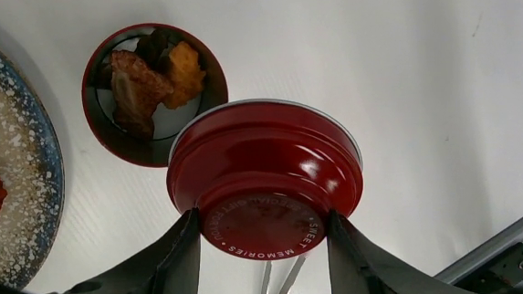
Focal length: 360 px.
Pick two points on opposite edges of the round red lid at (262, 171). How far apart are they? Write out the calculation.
True size: about 6.6 cm
Endpoints: (204, 113), (324, 232)
Apparent size = sqrt((324 - 204)^2 + (232 - 113)^2) = 169 px
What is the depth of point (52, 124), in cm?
27.8
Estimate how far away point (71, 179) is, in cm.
29.5
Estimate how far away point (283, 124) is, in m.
0.126
